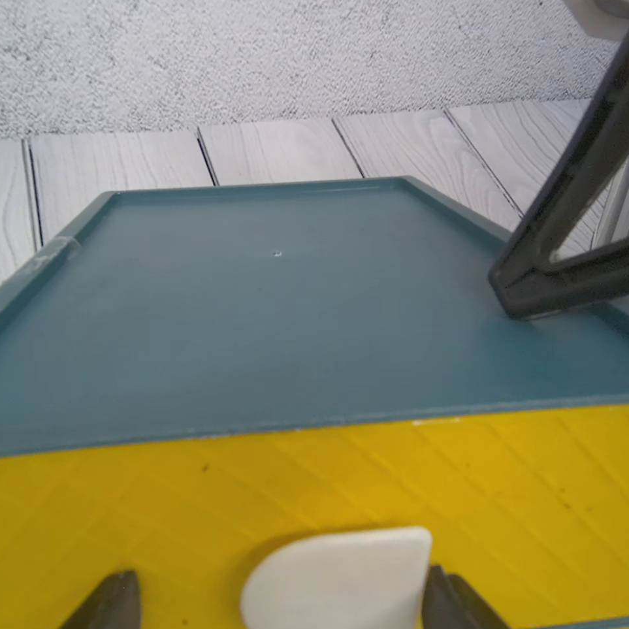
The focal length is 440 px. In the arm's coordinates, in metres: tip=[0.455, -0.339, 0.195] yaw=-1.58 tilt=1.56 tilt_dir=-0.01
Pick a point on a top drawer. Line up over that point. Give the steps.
Top drawer: at (239, 498)
Going straight down, the gripper lands at: (269, 585)
Gap right in the image ≈ -0.006 m
Gap up in the image ≈ 0.000 m
Image right, in the arm's axes = (cos(yaw), sin(yaw)) = (cos(-1.58), sin(-1.58)) = (-0.009, -1.000)
Image up, in the arm's axes = (-sin(yaw), cos(yaw)) = (1.000, -0.009)
Move = gap right * image right + gap up * image up = -0.006 * (-0.009, -1.000) + 0.000 * (1.000, -0.009) = (0.000, 0.006) m
New position = tip + move = (0.455, -0.339) + (0.000, 0.006) = (0.455, -0.333) m
Length of the move = sqrt(0.000^2 + 0.006^2) = 0.006 m
Lined up before the move (within 0.02 m)? 0.006 < 0.02, so yes
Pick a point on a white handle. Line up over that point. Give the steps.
White handle: at (337, 590)
Going straight down, the gripper lands at: (269, 585)
Gap right in the image ≈ 0.014 m
Gap up in the image ≈ -0.003 m
Image right, in the arm's axes = (cos(yaw), sin(yaw)) = (cos(-1.58), sin(-1.58)) = (-0.009, -1.000)
Image up, in the arm's axes = (-sin(yaw), cos(yaw)) = (1.000, -0.009)
Move = gap right * image right + gap up * image up = 0.014 * (-0.009, -1.000) + (-0.003) * (1.000, -0.009) = (-0.003, -0.014) m
New position = tip + move = (0.455, -0.339) + (-0.003, -0.014) = (0.452, -0.353) m
Length of the move = sqrt((-0.003)^2 + (-0.014)^2) = 0.014 m
Lined up before the move (within 0.02 m)? 0.014 < 0.02, so yes
